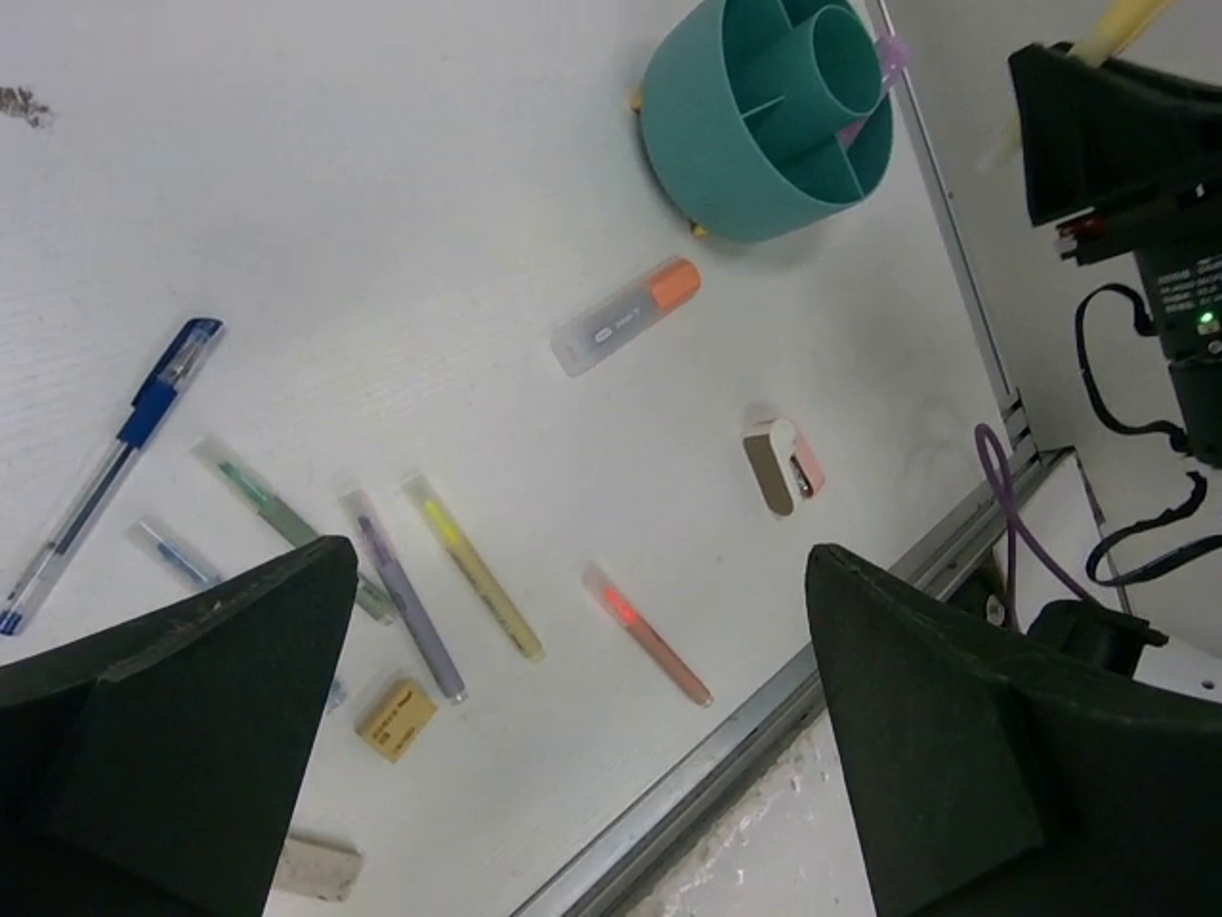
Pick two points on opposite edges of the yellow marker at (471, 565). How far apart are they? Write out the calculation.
Real span ≈ 11.8 cm
Edges: (410, 479), (538, 658)
Apparent span = √((538 - 410)² + (658 - 479)²) = 220 px
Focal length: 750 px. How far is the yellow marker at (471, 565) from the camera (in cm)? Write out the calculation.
Depth = focal length × real span / apparent span = 750 × 11.8 / 220 = 40.2 cm
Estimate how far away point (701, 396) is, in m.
0.488
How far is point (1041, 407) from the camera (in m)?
0.787
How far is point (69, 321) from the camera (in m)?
0.303
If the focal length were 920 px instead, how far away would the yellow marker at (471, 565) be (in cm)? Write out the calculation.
Depth = focal length × real span / apparent span = 920 × 11.8 / 220 = 49.3 cm
